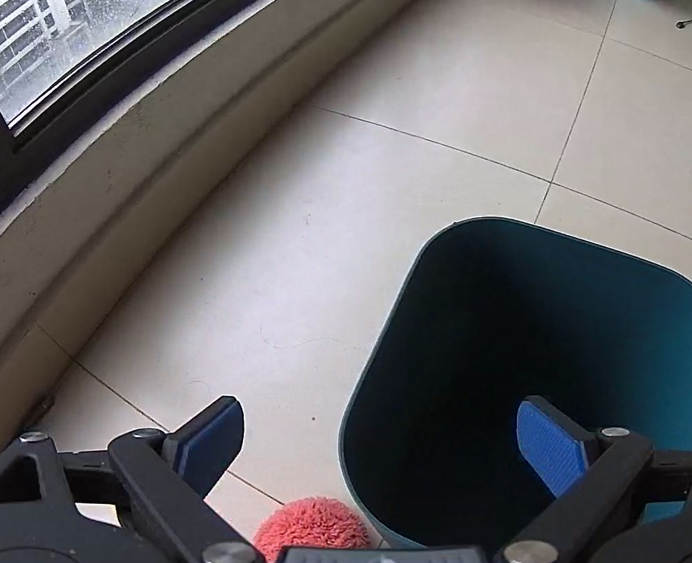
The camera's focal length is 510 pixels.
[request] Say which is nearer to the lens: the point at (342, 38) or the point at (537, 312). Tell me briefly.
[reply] The point at (537, 312), by the look of it.
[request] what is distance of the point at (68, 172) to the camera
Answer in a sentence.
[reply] The camera is 52.7 centimetres from the point at (68, 172).
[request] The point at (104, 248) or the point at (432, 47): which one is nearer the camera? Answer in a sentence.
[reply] I'd say the point at (104, 248).
